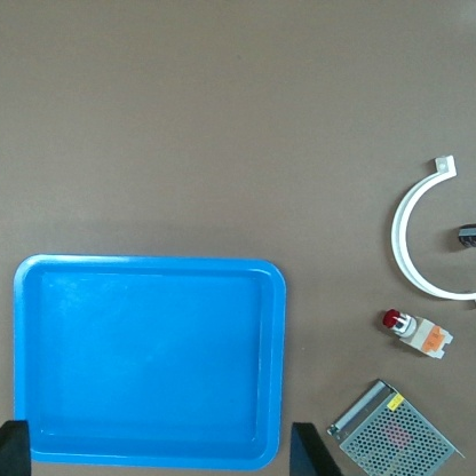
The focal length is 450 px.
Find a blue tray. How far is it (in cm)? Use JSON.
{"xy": [150, 357], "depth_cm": 57.6}
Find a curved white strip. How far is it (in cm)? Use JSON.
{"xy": [444, 163], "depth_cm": 53.9}
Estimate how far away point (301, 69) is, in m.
0.549
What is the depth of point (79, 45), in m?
0.551
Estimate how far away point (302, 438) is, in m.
0.136
